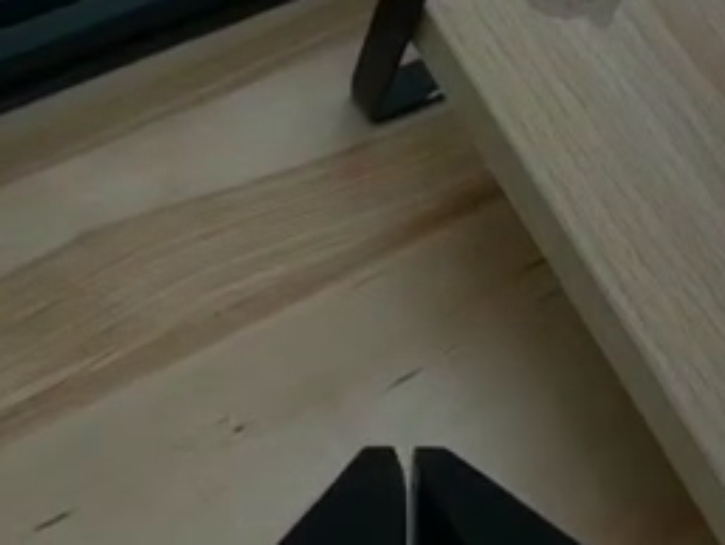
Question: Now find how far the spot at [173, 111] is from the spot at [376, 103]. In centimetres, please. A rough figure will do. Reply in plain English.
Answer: Just about 5 centimeters.

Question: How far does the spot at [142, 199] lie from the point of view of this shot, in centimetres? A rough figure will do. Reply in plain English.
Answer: Roughly 20 centimeters from the viewpoint.

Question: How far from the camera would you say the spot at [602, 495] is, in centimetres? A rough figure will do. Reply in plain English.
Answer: Looks like 20 centimeters.

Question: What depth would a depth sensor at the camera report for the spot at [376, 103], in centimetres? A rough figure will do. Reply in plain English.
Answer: I'd estimate 21 centimeters.

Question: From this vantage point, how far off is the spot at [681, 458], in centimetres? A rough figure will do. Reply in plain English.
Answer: It's roughly 16 centimeters from the lens.

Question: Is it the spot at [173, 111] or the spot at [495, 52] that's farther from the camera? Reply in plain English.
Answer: I'd go with the spot at [173, 111].

